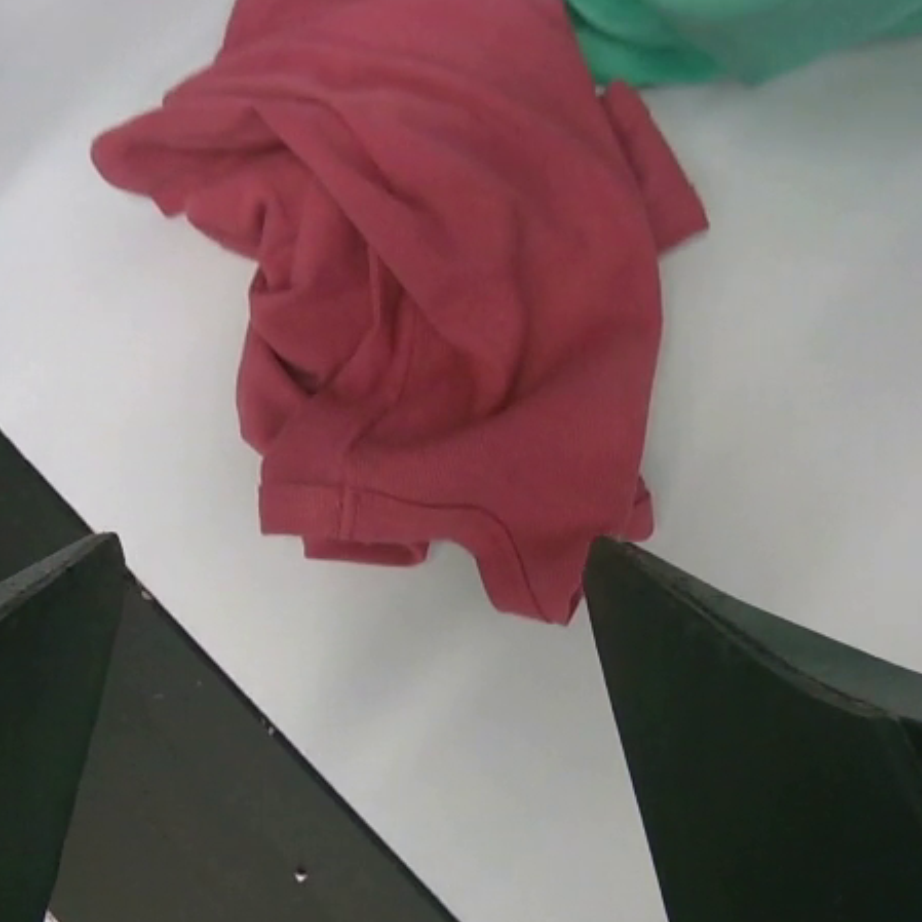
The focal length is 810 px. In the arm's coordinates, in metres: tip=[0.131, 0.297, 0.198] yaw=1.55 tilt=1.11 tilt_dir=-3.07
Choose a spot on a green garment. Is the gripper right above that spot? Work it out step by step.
Green garment: pixel (834, 13)
Going straight down, the gripper lands at: (446, 598)
Gap right in the image ~ 0.131 m
Gap up in the image ~ 0.165 m
Image right, in the arm's axes = (cos(yaw), sin(yaw)) = (cos(1.55), sin(1.55)) = (0.021, 1.000)
Image up, in the arm's axes = (-sin(yaw), cos(yaw)) = (-1.000, 0.021)
Move = gap right * image right + gap up * image up = 0.131 * (0.021, 1.000) + 0.165 * (-1.000, 0.021) = (-0.162, 0.134) m
New position = tip + move = (0.131, 0.297) + (-0.162, 0.134) = (-0.031, 0.431) m
Distance to move = sqrt((-0.162)**2 + 0.134**2) = 0.210 m
Lined up (within 0.02 m)? 0.210 >= 0.02, so no
